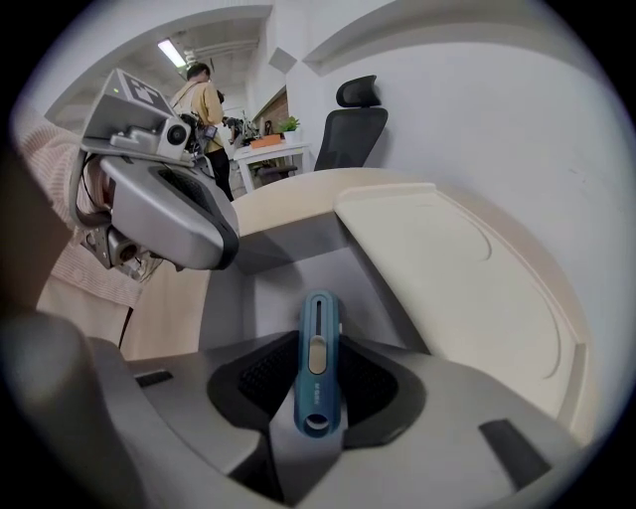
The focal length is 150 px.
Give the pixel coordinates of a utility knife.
(319,383)
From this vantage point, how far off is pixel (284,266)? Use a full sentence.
The range from the camera to pixel (284,266) is 17.1 centimetres.
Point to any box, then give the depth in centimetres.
(261,304), 13.8 centimetres
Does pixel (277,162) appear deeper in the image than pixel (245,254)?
Yes
